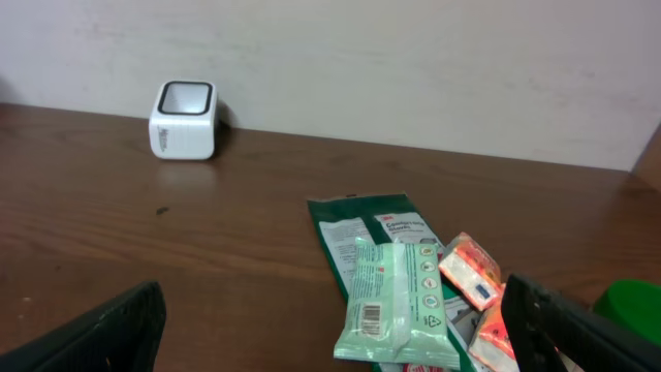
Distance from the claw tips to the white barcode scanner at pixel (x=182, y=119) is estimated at 0.446m.
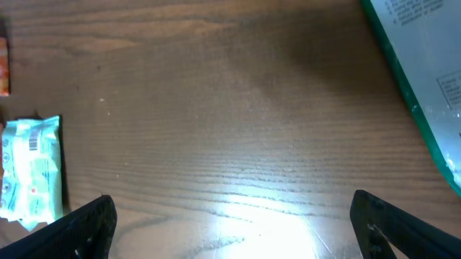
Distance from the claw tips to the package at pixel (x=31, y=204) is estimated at 0.292m.
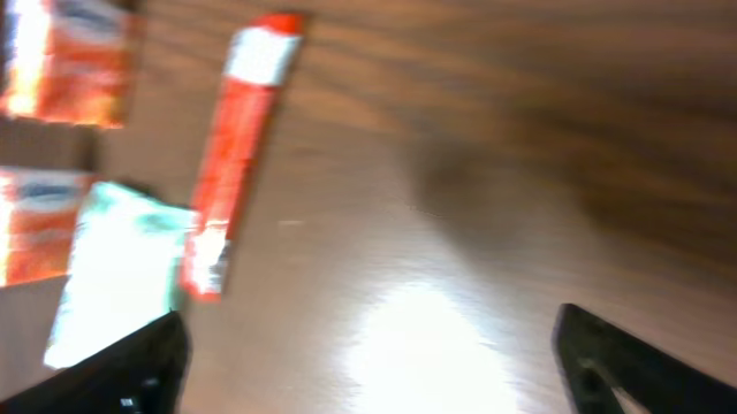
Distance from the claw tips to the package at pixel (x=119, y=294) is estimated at 0.190m.
